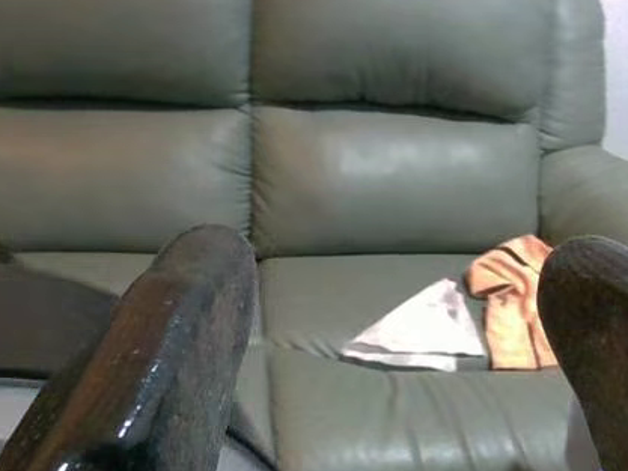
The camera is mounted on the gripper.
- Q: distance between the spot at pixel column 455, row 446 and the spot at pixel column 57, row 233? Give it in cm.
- It's about 64.2cm.
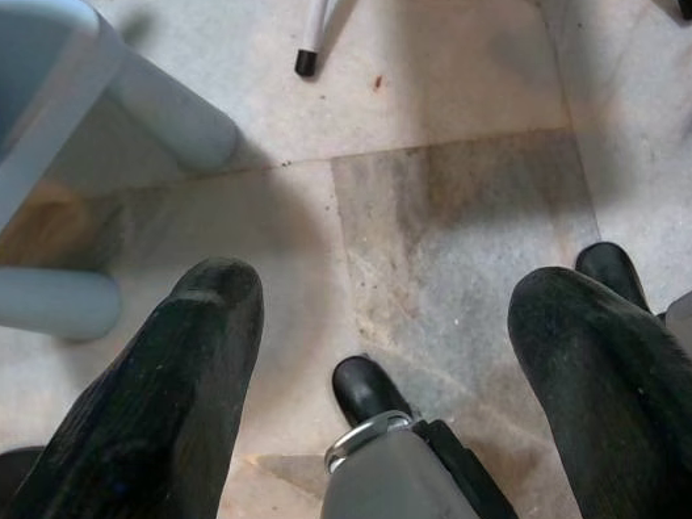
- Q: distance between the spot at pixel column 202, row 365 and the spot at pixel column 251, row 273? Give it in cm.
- It's about 3.5cm.
